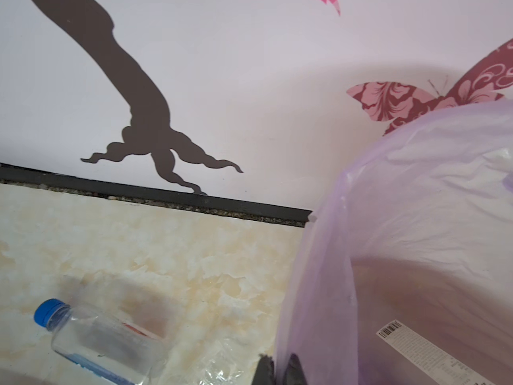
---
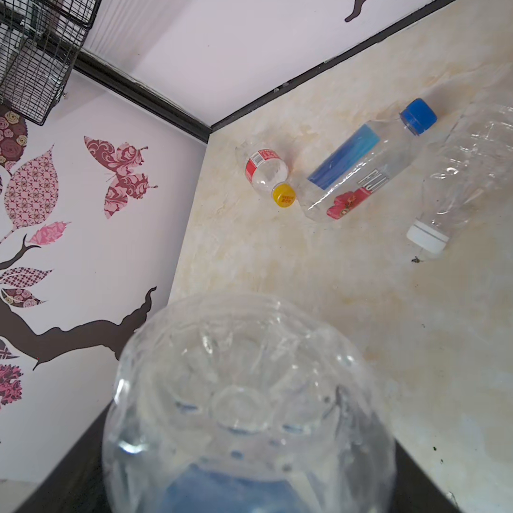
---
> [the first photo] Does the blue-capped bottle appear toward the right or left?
left
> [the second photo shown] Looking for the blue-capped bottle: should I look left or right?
right
